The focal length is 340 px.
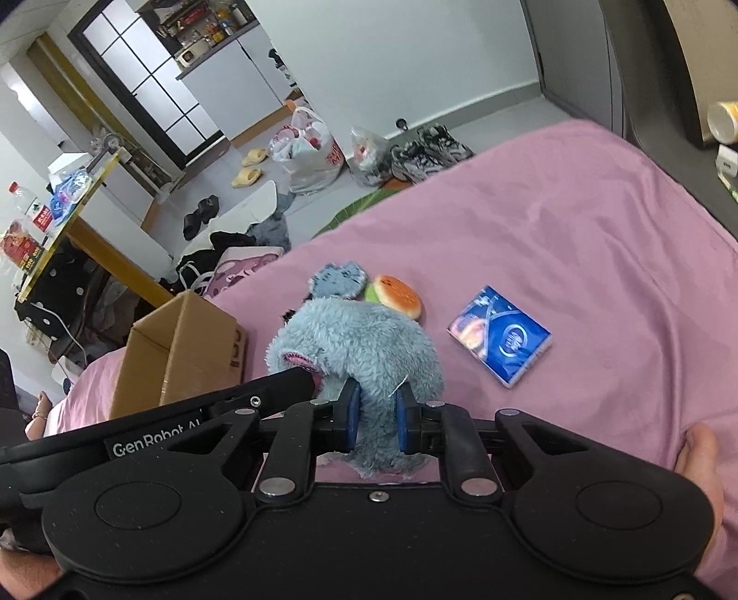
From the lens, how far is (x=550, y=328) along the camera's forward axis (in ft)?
0.820

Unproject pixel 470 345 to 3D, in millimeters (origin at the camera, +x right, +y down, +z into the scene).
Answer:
(71, 32, 262)

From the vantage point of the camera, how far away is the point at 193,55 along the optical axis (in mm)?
1586

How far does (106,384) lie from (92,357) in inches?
34.08

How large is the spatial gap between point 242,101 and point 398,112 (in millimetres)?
1447

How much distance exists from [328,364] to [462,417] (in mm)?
67

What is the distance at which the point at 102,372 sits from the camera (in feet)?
1.773

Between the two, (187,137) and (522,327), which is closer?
(522,327)

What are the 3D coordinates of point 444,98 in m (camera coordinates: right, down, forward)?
(0.255, -0.819, 1.170)

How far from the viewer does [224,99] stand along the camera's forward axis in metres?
1.908

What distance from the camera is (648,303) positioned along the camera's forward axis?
0.695 ft

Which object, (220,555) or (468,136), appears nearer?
(220,555)

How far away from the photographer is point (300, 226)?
1304 millimetres

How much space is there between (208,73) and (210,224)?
1173 millimetres

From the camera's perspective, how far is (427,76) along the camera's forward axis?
1.091 meters

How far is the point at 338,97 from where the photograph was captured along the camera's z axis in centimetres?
110.9

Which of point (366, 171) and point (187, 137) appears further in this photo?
point (187, 137)

